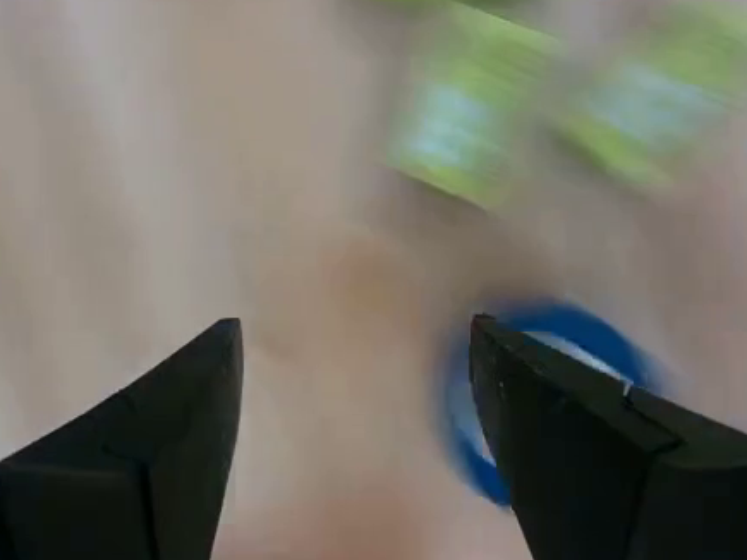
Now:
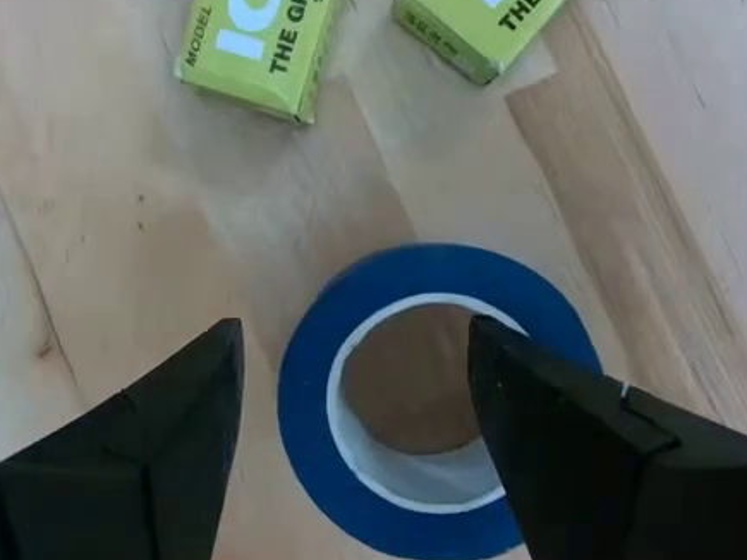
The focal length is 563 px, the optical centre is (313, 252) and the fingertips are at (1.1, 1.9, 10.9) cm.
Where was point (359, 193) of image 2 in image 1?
[517, 255]
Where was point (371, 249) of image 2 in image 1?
[513, 297]
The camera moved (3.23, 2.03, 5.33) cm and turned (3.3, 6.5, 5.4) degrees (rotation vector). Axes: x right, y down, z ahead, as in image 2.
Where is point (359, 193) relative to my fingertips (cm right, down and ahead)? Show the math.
Match in image 1: (517, 255)
Lens distortion: small
Corrected for the turn = (517, 255) rotated by (-3.3, -6.5, -5.4) degrees = (448, 271)
Parallax in x = 448 - 359 = 89 px
Pixels from centre = 448 - 313 = 135 px
Depth = (focal length * move right - pixels from centre * move ahead) / parallax = (563 * 3.23 - 135 * 5.33) / 89 = (1818.49 - 719.55) / 89 = 1098.94 / 89 = 12.3 cm
Right of the camera = (x - centre x) * depth / focal length = (359 - 313) * 12.3 / 563 = 1.0 cm
Down from the camera = (y - centre y) * depth / focal length = (193 - 252) * 12.3 / 563 = -1.3 cm
From the fingertips = (right, down, depth) - fingertips = (1.0, -1.3, 12.3) - (1.1, 1.9, 10.9) = (-0.1, -3.2, 1.4) cm
Is that point where the fingertips would close? no
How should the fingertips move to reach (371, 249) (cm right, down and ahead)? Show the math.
Match in image 1: (513, 297)
Lens distortion: small
Corrected for the turn = (513, 297) rotated by (-3.3, -6.5, -5.4) degrees = (449, 312)
Parallax in x = 449 - 371 = 78 px
Pixels from centre = 449 - 313 = 136 px
Depth = (focal length * move right - pixels from centre * move ahead) / parallax = (563 * 3.23 - 136 * 5.33) / 78 = (1818.49 - 724.88) / 78 = 1093.61 / 78 = 14.0 cm
Right of the camera = (x - centre x) * depth / focal length = (371 - 313) * 14.0 / 563 = 1.4 cm
Down from the camera = (y - centre y) * depth / focal length = (249 - 252) * 14.0 / 563 = -0.1 cm
From the fingertips = (right, down, depth) - fingertips = (1.4, -0.1, 14.0) - (1.1, 1.9, 10.9) = (0.3, -2.0, 3.1) cm
Is that point where the fingertips would close? no
